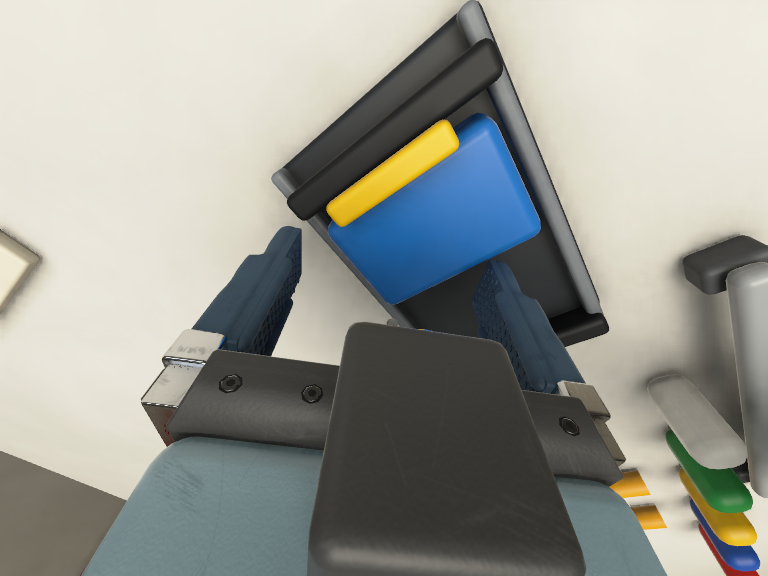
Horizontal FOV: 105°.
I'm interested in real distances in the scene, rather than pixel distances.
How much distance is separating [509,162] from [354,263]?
3.34 inches

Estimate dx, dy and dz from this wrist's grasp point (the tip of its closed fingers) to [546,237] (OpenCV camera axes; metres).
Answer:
(0.087, -0.017, 0.009)

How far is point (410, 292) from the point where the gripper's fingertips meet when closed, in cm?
1.8

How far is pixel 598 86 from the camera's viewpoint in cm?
13.2

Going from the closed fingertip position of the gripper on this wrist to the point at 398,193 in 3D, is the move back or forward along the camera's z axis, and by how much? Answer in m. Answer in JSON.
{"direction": "back", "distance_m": 0.025}

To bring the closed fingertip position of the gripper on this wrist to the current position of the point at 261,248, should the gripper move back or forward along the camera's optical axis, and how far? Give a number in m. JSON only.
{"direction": "forward", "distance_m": 0.041}

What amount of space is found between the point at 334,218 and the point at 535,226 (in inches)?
3.58

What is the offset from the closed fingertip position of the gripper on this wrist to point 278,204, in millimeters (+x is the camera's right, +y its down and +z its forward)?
(-68, -39, 21)

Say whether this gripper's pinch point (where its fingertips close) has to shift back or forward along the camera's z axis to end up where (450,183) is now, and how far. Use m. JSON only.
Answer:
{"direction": "back", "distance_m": 0.030}

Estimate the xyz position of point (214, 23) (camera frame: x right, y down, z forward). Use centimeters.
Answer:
(-7.5, -11.7, 13.2)

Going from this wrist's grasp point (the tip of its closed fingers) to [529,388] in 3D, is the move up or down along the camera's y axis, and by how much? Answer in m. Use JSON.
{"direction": "down", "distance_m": 0.045}

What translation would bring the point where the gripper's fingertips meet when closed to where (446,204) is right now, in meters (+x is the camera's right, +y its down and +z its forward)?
(0.023, -0.026, -0.025)

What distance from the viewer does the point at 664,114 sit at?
136mm

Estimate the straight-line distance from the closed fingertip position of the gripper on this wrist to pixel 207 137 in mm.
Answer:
122

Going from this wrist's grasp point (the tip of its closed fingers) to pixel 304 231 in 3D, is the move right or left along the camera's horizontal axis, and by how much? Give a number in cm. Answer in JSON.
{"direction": "left", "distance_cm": 5.5}

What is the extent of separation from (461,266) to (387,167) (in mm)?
63

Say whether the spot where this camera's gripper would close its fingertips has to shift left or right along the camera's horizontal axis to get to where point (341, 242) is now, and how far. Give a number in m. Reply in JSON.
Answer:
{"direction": "left", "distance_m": 0.026}

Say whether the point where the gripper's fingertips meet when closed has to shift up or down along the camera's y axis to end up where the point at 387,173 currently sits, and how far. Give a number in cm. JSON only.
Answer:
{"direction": "up", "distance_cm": 3.3}

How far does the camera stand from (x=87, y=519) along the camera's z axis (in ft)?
5.591

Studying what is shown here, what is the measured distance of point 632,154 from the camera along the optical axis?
146 mm
